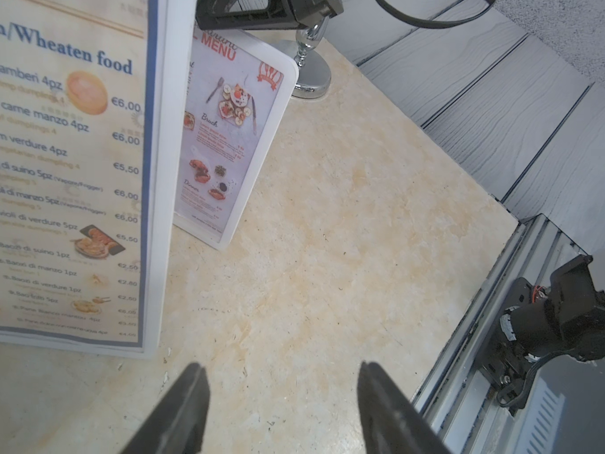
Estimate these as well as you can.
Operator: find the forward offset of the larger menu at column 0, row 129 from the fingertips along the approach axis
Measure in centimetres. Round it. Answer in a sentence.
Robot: The approach depth from the fingertips to the larger menu at column 0, row 129 is about 9 cm.
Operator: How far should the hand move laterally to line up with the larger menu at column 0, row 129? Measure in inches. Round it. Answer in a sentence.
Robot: Lining my fingers up with the larger menu at column 0, row 129 takes a sideways move of 5 in left.
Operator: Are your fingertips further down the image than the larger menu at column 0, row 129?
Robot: Yes.
